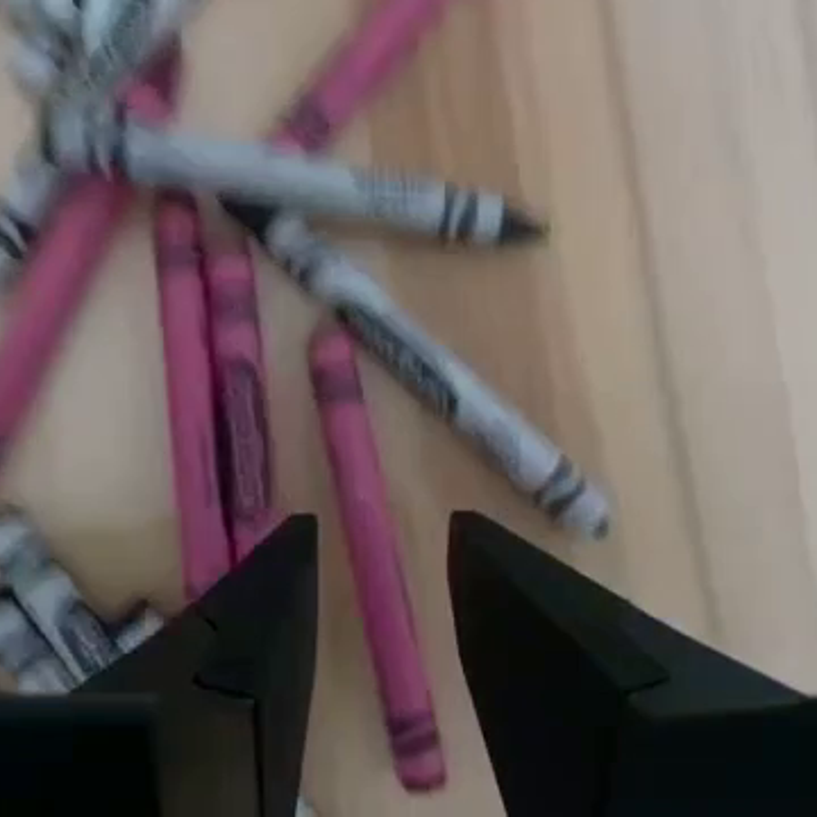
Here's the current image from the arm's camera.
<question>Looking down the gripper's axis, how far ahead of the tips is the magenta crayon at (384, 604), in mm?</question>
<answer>12</answer>
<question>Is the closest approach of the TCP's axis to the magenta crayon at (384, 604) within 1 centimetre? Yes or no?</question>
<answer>no</answer>
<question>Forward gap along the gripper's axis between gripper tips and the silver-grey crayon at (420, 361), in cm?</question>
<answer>2.9</answer>
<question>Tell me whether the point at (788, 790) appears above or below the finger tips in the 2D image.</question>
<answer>below</answer>
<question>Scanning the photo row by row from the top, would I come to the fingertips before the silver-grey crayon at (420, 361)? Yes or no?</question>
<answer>no</answer>
